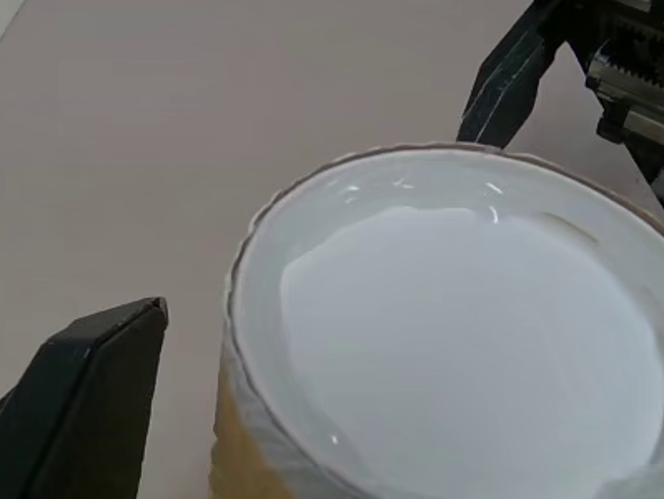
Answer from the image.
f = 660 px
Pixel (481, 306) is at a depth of 7.6 cm.
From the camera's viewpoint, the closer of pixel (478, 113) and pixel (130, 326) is pixel (130, 326).
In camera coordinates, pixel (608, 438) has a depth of 6.5 cm.
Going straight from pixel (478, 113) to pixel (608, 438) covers 12.6 cm.
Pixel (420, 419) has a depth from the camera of 6.5 cm.
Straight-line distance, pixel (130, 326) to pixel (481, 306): 4.3 cm.
